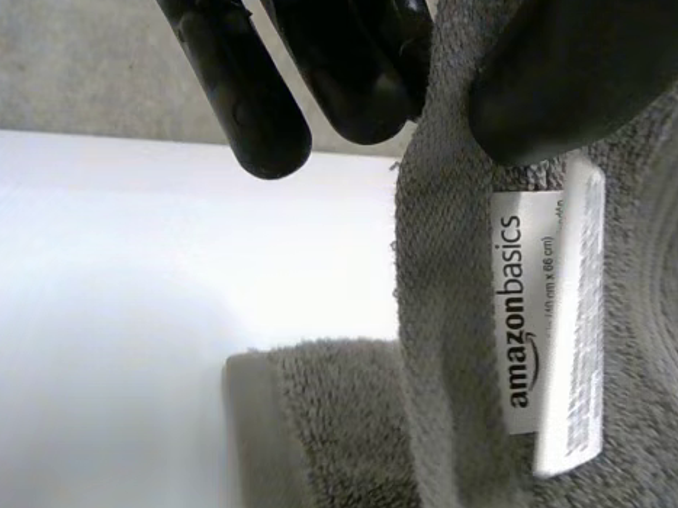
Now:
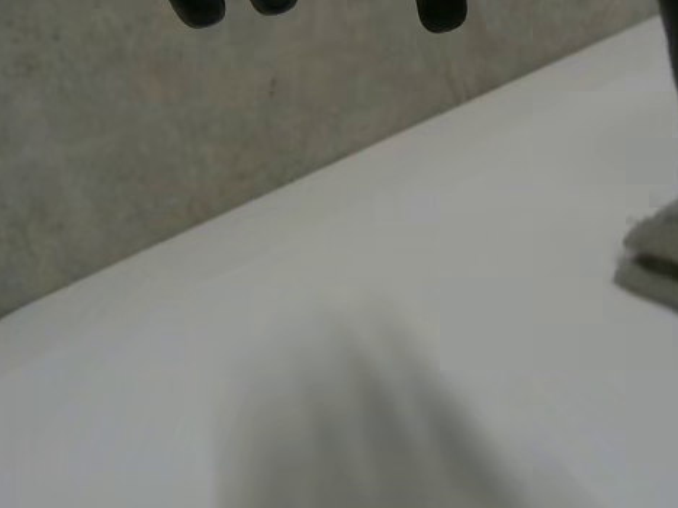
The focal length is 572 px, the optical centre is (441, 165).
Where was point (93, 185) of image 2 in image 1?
[78, 40]
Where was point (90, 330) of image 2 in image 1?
[22, 180]
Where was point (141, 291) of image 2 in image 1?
[90, 162]
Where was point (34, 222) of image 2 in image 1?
out of view
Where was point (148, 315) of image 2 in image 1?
[93, 186]
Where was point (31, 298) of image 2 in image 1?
out of view
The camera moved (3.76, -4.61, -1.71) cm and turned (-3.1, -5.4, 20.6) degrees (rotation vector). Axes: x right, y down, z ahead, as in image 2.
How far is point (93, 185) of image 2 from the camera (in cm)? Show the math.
Same point in image 1: (78, 40)
Lens distortion: small
Corrected for the turn = (78, 40) rotated by (3.1, 5.4, -20.6) degrees = (122, 136)
Parallax in y = 136 − 185 = -49 px
Pixels from centre = 136 − 165 = -29 px
Depth = (focal length × move down − pixels from centre × move ahead) ÷ parallax = (572 × (-4.61) − (-29) × (-1.71)) ÷ (-49) = (-2636.92 − 49.59) ÷ (-49) = -2686.51 ÷ (-49) = 54.8 cm
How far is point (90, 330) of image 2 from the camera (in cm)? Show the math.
Same point in image 1: (22, 180)
Lens distortion: small
Corrected for the turn = (22, 180) rotated by (3.1, 5.4, -20.6) degrees = (125, 277)
Parallax in y = 277 − 330 = -53 px
Pixels from centre = 277 − 165 = 112 px
Depth = (focal length × move down − pixels from centre × move ahead) ÷ parallax = (572 × (-4.61) − 112 × (-1.71)) ÷ (-53) = (-2636.92 − (-191.52)) ÷ (-53) = -2445.4 ÷ (-53) = 46.1 cm
